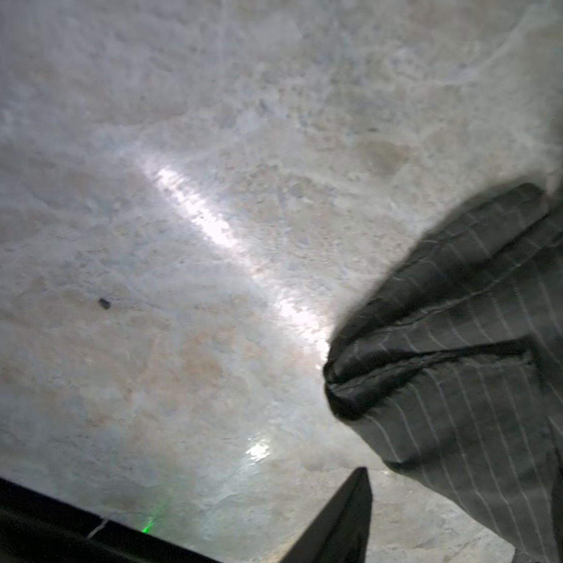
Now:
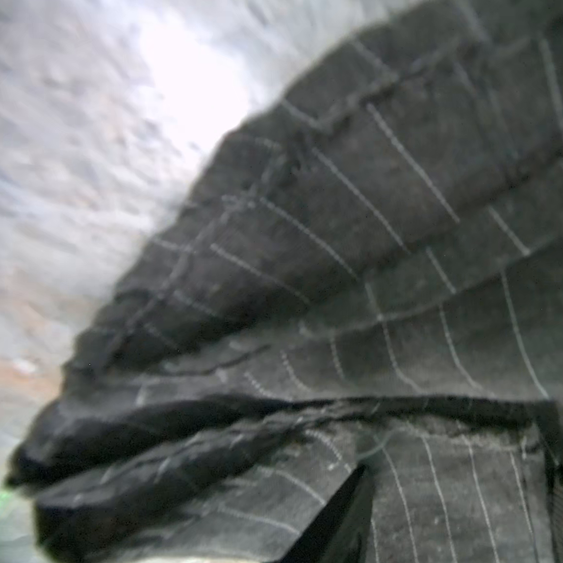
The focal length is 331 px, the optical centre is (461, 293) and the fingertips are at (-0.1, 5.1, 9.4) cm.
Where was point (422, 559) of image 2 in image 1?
[483, 438]
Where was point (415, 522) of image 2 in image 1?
[477, 418]
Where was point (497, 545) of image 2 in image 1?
[520, 419]
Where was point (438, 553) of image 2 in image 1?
[492, 431]
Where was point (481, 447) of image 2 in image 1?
[505, 366]
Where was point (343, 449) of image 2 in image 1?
[439, 378]
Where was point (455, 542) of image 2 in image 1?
[500, 423]
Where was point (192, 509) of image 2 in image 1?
[386, 401]
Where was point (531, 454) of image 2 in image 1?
[529, 365]
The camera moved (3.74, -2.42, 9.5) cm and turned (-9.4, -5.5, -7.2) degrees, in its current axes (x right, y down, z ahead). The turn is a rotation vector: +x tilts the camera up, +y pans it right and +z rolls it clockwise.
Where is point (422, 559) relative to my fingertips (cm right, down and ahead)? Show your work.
Same point in image 1: (483, 438)
Lens distortion: small
Corrected for the turn = (483, 438) rotated by (9.4, 5.5, 7.2) degrees = (499, 382)
Parallax in y = 382 - 559 = -177 px
Pixels from centre = 382 - 293 = 89 px
Depth = (focal length * move down - pixels from centre * move ahead) / parallax = (331 * (-2.42) - 89 * 9.5) / (-177) = (-801.02 - 845.5) / (-177) = -1646.52 / (-177) = 9.3 cm
Right of the camera ≈ -1.1 cm
Down from the camera ≈ 7.0 cm
From the fingertips = (right, down, depth) - fingertips = (-1.1, 7.0, 9.3) - (-0.1, 5.1, 9.4) = (-1.0, 1.9, -0.1) cm
Is that point where the fingertips would close? maybe
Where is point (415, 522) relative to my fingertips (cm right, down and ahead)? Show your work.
Same point in image 1: (477, 418)
Lens distortion: small
Corrected for the turn = (477, 418) rotated by (9.4, 5.5, 7.2) degrees = (496, 363)
Parallax in y = 363 - 522 = -159 px
Pixels from centre = 363 - 293 = 70 px
Depth = (focal length * move down - pixels from centre * move ahead) / parallax = (331 * (-2.42) - 70 * 9.5) / (-159) = (-801.02 - 665) / (-159) = -1466.02 / (-159) = 9.2 cm
Right of the camera ≈ -1.3 cm
Down from the camera ≈ 6.0 cm
From the fingertips = (right, down, depth) - fingertips = (-1.3, 6.0, 9.2) - (-0.1, 5.1, 9.4) = (-1.2, 0.9, -0.2) cm
Is that point where the fingertips would close? yes
